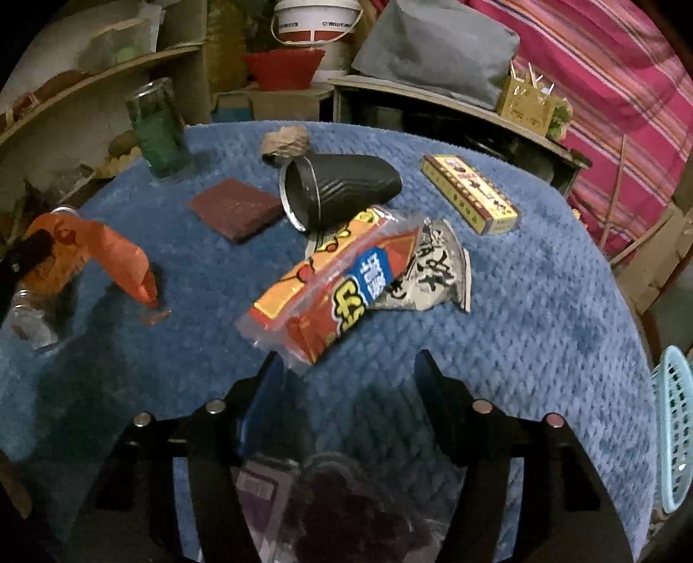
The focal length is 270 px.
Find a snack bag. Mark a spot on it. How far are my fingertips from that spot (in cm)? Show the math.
Where the fingertips would meet: at (349, 358), depth ≈ 12.9 cm
Snack bag: at (323, 296), depth ≈ 12.1 cm
Ahead = object depth − fingertip depth = 12.1 − 12.9 = -0.8 cm
Right of the fingertips ≈ -1.2 cm
Down from the fingertips ≈ -3.1 cm
Distance = √(ahead² + right² + down²) = √((-0.8)² + (-1.2)² + (-3.1)²) = 3.4 cm
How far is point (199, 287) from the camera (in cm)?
16.0
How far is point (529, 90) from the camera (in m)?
0.443
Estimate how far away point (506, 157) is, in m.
0.606
